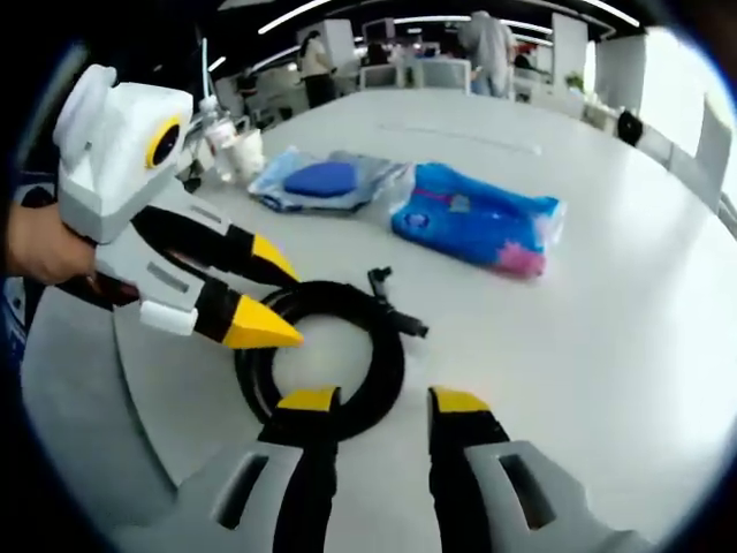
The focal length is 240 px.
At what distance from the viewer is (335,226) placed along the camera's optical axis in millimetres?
228

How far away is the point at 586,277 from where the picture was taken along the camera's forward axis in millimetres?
153

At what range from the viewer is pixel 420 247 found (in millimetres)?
196

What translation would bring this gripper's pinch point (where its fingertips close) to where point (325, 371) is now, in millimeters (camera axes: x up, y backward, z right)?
(-1, -14, -45)

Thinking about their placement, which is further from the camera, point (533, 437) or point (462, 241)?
point (462, 241)

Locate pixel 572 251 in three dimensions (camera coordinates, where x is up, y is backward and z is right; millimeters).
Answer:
(26, -172, 176)

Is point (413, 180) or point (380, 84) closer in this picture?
point (413, 180)

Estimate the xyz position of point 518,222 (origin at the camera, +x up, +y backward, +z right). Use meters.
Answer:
(0.046, -0.172, 0.112)

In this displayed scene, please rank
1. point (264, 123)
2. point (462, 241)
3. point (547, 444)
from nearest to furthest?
point (547, 444) < point (462, 241) < point (264, 123)

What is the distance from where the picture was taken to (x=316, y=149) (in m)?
0.387

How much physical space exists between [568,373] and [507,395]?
0.156 feet

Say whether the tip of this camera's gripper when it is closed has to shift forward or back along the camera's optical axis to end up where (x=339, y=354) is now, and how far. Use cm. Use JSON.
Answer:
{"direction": "forward", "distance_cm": 2.0}

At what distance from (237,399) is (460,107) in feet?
2.381

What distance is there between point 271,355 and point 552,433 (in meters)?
0.186

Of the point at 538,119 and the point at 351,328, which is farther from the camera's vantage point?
the point at 538,119

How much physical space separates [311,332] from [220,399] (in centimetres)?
8.8

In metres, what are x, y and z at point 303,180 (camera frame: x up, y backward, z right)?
(0.126, -0.280, -0.097)

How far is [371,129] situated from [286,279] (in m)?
0.390

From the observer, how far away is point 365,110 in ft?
1.826

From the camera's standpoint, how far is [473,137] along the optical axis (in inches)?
13.61

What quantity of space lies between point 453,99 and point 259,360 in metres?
0.819

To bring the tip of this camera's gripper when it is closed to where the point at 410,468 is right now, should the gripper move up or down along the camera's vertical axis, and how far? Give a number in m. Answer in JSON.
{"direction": "down", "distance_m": 0.043}

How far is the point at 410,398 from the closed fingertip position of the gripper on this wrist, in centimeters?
1.2

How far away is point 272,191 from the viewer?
28.6 cm

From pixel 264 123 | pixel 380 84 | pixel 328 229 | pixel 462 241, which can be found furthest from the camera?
pixel 264 123

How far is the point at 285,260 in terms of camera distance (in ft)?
0.552

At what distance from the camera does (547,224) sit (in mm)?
153
